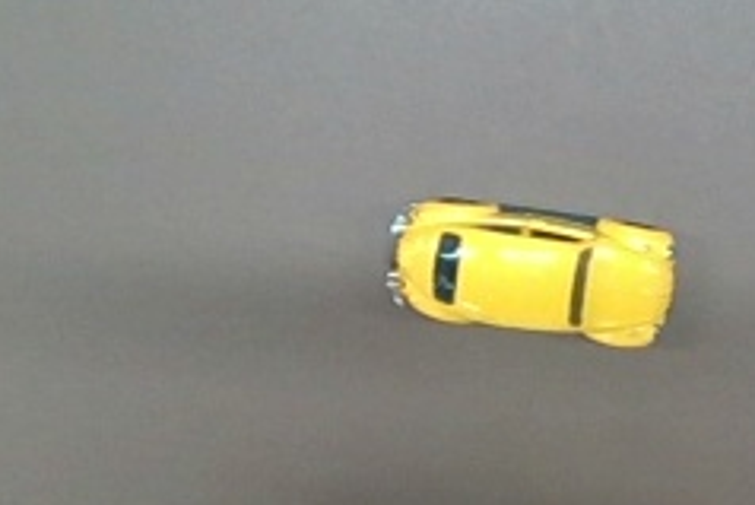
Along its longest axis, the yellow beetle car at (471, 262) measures 10.6 centimeters.
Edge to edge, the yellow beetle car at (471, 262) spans 4.5 centimeters.
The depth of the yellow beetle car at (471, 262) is 45.4 centimeters.
